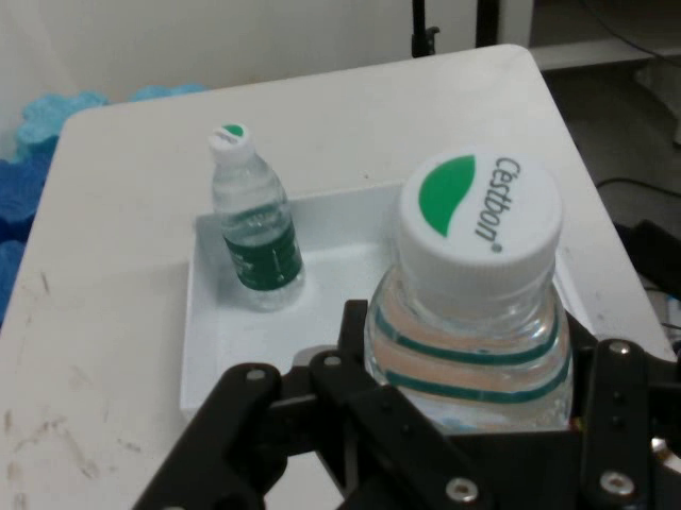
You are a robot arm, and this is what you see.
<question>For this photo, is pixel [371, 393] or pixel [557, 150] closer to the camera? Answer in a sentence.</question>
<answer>Pixel [371, 393] is the nearer one.</answer>
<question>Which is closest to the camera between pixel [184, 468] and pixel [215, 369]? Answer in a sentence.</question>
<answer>Pixel [184, 468] sits closer.</answer>
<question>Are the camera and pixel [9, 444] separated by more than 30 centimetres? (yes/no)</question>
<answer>yes</answer>
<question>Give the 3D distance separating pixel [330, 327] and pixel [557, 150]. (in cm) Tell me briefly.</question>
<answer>Best guess: 32.2 centimetres.</answer>
